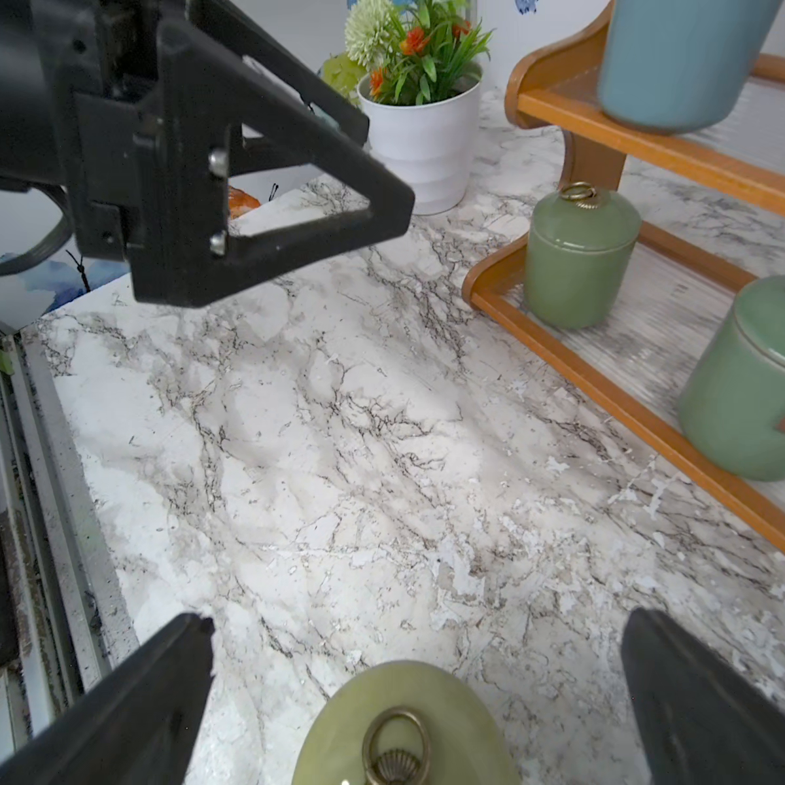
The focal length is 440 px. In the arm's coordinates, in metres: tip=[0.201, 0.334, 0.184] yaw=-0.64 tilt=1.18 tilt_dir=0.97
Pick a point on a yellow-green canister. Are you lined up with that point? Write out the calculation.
Yellow-green canister: at (405, 726)
Going straight down, the gripper lands at: (429, 702)
Error right in the image ≈ -0.008 m
Error up in the image ≈ -0.007 m
Image right, in the arm's axes = (cos(yaw), sin(yaw)) = (cos(-0.64), sin(-0.64)) = (0.802, -0.597)
Image up, in the arm's axes = (-sin(yaw), cos(yaw)) = (0.597, 0.802)
Move = error right × image right + error up × image up = -0.008 × (0.802, -0.597) + (-0.007) × (0.597, 0.802) = (-0.011, -0.001) m
Target = tip + move = (0.201, 0.334) + (-0.011, -0.001) = (0.190, 0.333) m
Distance to move = √((-0.011)² + (-0.001)²) = 0.011 m
Lined up (within 0.02 m)? 0.011 < 0.02, so yes
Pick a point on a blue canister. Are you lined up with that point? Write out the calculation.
Blue canister: at (685, 47)
Going straight down, the gripper lands at: (429, 702)
Error right in the image ≈ 0.136 m
Error up in the image ≈ 0.230 m
Image right, in the arm's axes = (cos(yaw), sin(yaw)) = (cos(-0.64), sin(-0.64)) = (0.802, -0.597)
Image up, in the arm's axes = (-sin(yaw), cos(yaw)) = (0.597, 0.802)
Move = error right × image right + error up × image up = 0.136 × (0.802, -0.597) + 0.230 × (0.597, 0.802) = (0.246, 0.103) m
Target = tip + move = (0.201, 0.334) + (0.246, 0.103) = (0.447, 0.437) m
Distance to move = √(0.246² + 0.103²) = 0.267 m
Lined up (within 0.02 m)? 0.267 ≥ 0.02, so no
